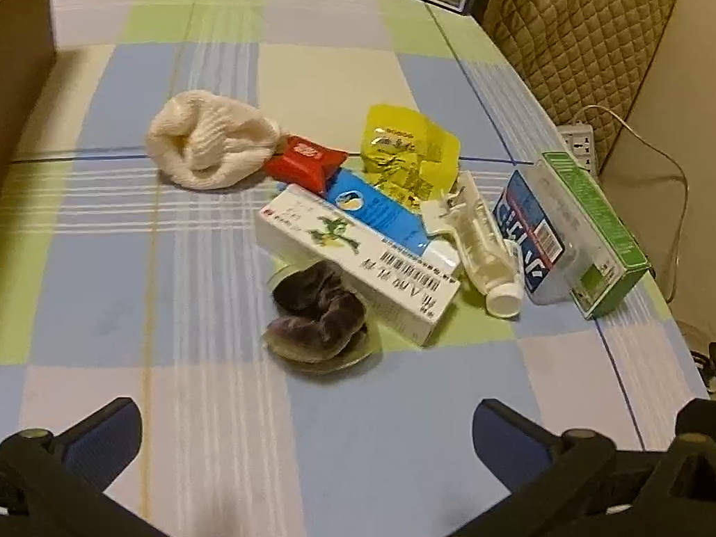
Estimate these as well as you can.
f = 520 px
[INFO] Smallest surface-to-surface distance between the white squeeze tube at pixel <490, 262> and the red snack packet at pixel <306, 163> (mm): 62 mm
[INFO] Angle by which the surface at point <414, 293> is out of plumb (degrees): 89 deg
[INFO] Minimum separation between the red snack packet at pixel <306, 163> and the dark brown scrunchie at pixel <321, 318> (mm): 72 mm
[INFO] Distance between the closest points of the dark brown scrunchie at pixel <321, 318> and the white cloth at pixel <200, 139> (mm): 100 mm
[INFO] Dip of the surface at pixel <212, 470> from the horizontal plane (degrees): 0 deg
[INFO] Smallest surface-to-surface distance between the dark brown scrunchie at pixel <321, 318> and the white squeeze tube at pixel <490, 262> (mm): 74 mm
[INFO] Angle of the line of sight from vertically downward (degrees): 40 deg
